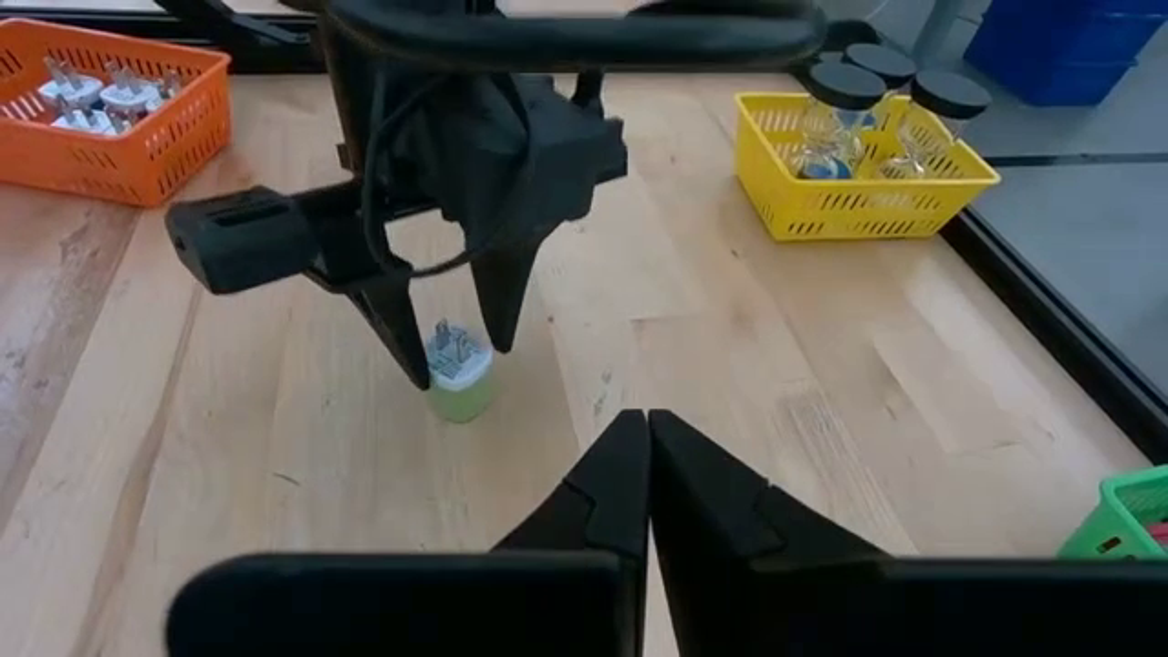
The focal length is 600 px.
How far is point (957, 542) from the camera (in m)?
0.273
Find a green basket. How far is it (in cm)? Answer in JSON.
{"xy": [1114, 537], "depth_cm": 23.3}
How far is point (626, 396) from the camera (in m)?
0.310
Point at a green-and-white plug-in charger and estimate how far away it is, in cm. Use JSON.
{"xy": [460, 358], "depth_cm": 27.4}
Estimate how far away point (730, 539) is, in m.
0.062
